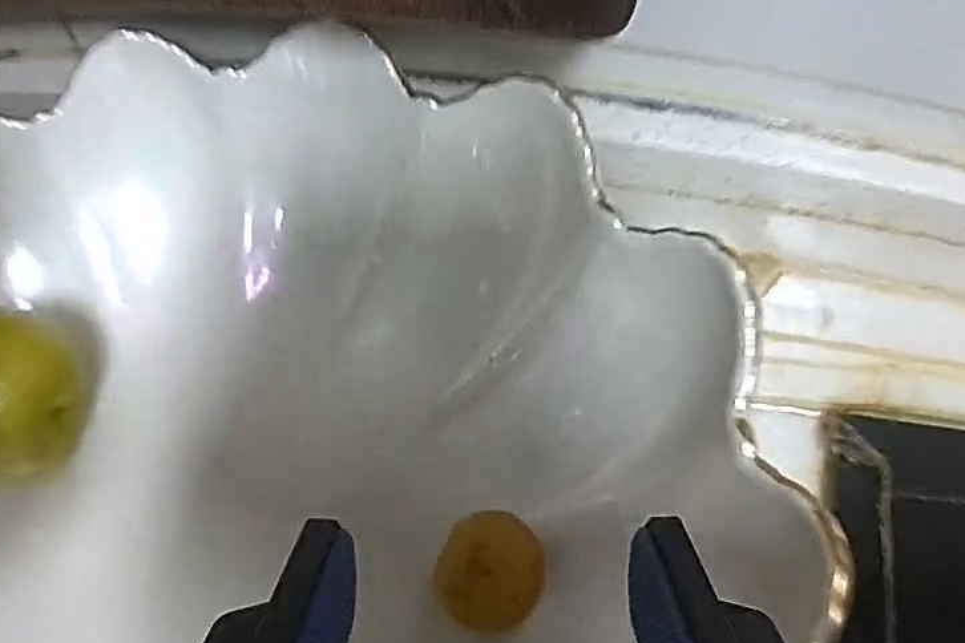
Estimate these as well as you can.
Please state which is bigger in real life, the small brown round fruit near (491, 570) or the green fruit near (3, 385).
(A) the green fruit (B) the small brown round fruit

A

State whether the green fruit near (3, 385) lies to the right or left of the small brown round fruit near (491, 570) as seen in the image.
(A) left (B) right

A

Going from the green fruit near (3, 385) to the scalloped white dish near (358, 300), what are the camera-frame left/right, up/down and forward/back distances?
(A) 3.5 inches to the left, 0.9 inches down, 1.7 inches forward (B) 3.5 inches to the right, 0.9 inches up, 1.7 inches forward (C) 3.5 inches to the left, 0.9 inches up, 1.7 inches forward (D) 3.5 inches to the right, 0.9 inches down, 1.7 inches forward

B

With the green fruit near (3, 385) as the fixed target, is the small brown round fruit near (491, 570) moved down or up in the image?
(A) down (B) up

B

